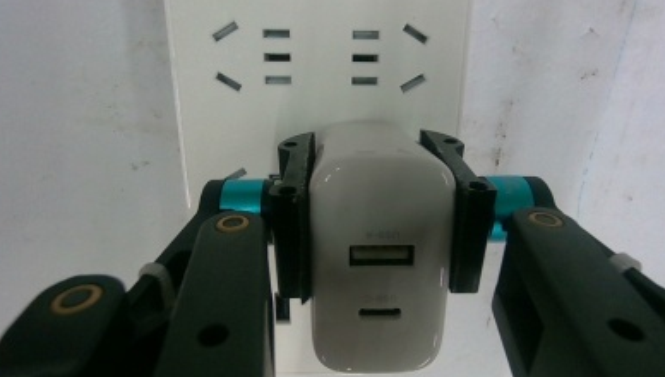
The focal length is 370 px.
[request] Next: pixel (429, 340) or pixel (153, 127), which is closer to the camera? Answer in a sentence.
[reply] That's pixel (429, 340).
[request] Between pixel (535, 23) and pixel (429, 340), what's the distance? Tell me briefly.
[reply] Looks like 115 mm.
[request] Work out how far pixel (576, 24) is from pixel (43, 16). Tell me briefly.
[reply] Roughly 187 mm.
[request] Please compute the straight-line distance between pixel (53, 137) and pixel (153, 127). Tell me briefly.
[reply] Somewhere around 37 mm.
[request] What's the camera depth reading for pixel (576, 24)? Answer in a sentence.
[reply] I'd estimate 131 mm.
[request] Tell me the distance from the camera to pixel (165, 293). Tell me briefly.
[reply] Depth: 72 mm.
